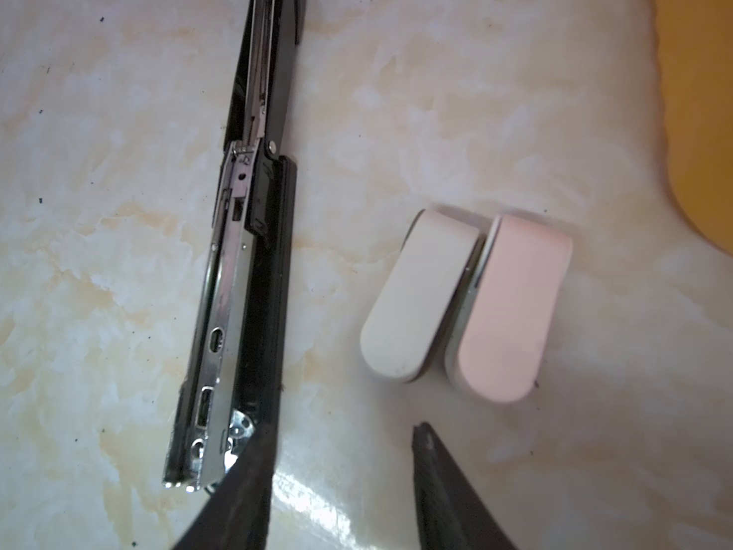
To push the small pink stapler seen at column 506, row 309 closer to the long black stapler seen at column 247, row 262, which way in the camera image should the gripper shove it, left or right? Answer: Left.
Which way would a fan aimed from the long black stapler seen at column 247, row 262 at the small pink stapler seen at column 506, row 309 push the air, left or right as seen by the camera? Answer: Right.
